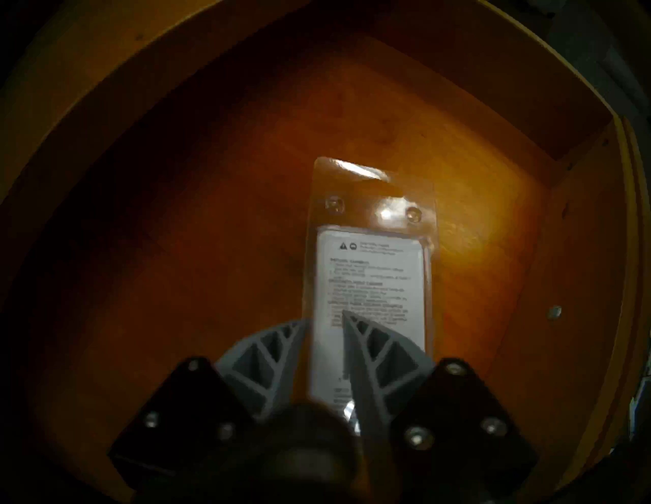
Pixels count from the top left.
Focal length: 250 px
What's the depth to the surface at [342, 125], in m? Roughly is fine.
0.17
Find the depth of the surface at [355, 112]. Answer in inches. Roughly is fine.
7
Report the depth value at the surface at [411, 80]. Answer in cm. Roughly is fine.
19
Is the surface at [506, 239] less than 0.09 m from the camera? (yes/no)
no
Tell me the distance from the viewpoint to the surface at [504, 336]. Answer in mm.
141
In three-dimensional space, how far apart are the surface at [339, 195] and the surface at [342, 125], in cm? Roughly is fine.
6
